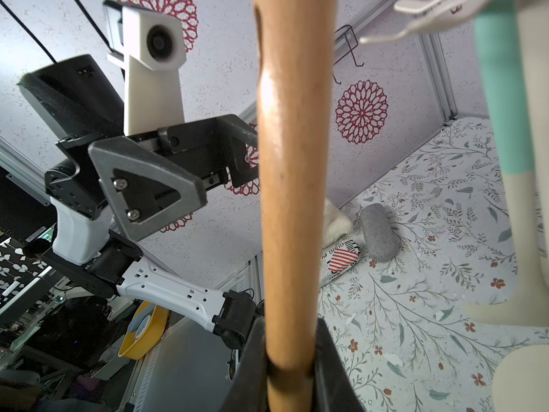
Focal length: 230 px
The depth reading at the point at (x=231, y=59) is 586 mm.
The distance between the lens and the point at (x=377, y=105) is 681 mm.
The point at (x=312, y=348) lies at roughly 72 mm from the camera.
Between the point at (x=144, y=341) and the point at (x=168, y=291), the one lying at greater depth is the point at (x=144, y=341).
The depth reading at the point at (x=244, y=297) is 501 mm.
